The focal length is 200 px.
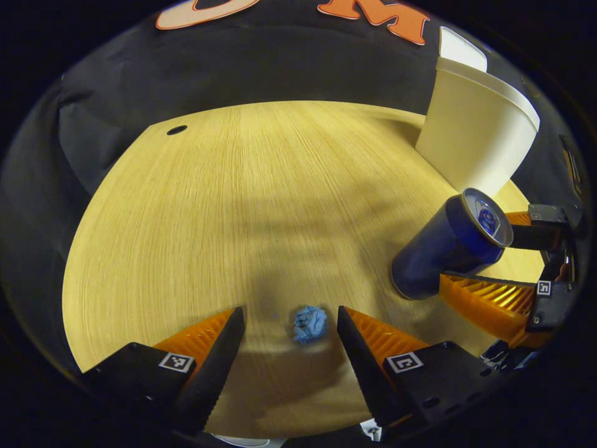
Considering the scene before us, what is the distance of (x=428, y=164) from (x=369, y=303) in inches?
12.69

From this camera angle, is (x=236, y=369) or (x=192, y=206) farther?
(x=192, y=206)

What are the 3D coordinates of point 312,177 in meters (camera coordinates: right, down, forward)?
(0.019, -0.069, 0.253)

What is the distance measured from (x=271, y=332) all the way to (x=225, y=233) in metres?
0.117

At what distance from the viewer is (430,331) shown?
13.7 centimetres

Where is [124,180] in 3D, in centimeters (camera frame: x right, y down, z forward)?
(-30.3, -9.0, 24.3)

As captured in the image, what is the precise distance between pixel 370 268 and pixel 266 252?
102mm

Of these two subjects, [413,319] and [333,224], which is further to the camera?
[333,224]

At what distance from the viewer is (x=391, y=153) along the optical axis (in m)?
0.316

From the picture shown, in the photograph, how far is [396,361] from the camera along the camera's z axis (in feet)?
0.206

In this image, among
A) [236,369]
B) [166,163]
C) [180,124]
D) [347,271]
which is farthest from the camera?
[180,124]

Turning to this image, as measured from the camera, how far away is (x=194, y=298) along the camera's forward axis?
14.8cm

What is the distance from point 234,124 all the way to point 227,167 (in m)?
0.182

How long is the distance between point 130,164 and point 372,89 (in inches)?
26.96

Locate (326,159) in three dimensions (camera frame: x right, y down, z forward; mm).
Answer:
(43, -109, 282)

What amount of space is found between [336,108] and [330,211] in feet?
1.343

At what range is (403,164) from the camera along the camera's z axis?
0.297 metres

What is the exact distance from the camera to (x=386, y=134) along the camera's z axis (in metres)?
0.367

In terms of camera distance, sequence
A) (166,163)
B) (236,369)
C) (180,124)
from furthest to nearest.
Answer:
(180,124)
(166,163)
(236,369)

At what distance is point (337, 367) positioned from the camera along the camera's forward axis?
0.121 meters

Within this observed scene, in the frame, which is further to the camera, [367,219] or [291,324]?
[367,219]

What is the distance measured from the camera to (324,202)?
0.227m

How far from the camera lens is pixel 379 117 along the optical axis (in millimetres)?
435
